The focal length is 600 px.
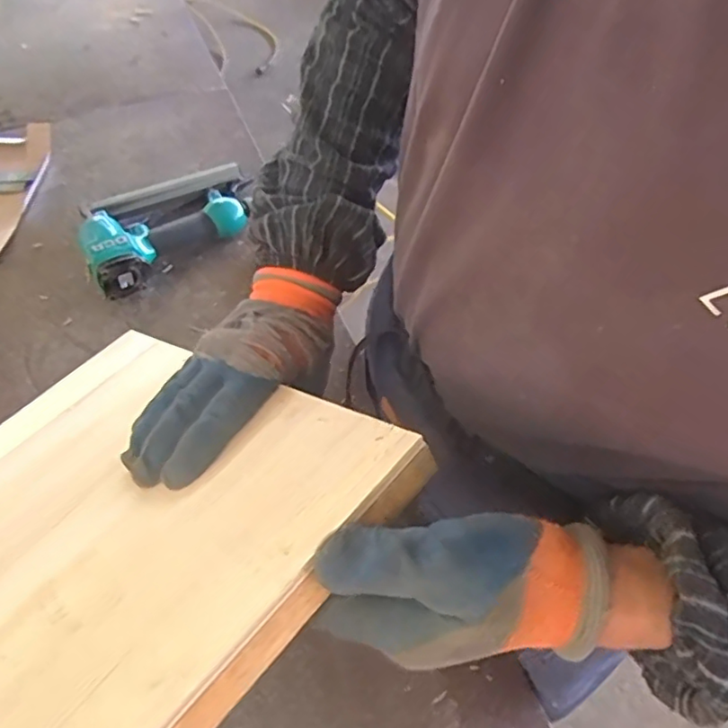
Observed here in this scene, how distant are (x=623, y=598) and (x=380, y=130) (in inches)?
13.21

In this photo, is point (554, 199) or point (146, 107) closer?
point (554, 199)

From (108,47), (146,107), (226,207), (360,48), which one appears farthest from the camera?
(108,47)

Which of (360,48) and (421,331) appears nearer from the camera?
(421,331)

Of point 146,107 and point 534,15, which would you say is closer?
point 534,15

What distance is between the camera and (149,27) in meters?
1.030

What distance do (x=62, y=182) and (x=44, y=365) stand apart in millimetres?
311

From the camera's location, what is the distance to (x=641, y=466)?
1.025ft

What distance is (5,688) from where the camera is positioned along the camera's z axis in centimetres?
28.9

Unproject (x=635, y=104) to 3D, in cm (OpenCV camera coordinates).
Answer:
(8.8, -8.5, 20.1)

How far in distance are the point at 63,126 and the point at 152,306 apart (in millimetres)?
376

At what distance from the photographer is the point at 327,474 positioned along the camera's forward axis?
12.31 inches

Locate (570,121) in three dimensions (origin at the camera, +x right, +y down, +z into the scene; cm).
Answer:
(7.5, -9.0, 22.6)

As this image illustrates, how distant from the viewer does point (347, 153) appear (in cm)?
43.7

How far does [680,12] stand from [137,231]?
2.072ft

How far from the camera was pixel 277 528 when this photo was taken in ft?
0.973

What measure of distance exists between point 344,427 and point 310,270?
0.149 meters

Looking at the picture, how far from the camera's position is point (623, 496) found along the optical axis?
1.062 ft

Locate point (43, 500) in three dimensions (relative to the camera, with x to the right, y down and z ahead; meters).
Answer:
(-0.227, 0.096, 0.416)

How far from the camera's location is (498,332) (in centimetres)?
29.5

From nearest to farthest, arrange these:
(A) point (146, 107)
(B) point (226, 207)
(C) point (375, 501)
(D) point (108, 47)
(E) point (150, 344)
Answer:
(C) point (375, 501), (E) point (150, 344), (B) point (226, 207), (A) point (146, 107), (D) point (108, 47)

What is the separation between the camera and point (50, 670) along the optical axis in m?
0.283
